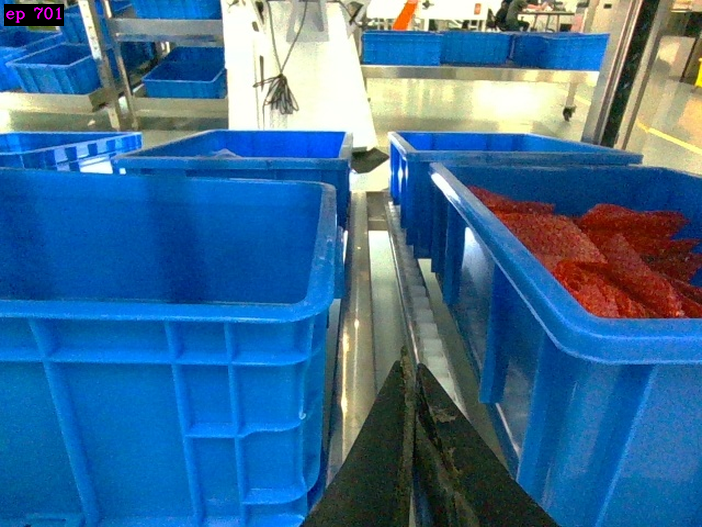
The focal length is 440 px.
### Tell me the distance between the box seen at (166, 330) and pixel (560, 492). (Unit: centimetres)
23 centimeters

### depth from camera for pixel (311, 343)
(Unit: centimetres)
22 centimeters

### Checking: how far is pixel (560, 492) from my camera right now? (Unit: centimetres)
25 centimeters

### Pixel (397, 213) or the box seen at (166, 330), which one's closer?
the box seen at (166, 330)

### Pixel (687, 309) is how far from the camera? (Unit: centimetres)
40 centimeters

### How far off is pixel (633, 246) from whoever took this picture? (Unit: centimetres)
54 centimeters

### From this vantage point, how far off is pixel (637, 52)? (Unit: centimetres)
79 centimeters

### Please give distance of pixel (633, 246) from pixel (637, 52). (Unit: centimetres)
48 centimeters

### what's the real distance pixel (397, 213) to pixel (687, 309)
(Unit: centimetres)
60 centimeters

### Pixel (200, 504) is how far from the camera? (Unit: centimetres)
26 centimeters

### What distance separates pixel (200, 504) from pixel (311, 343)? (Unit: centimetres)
13 centimeters

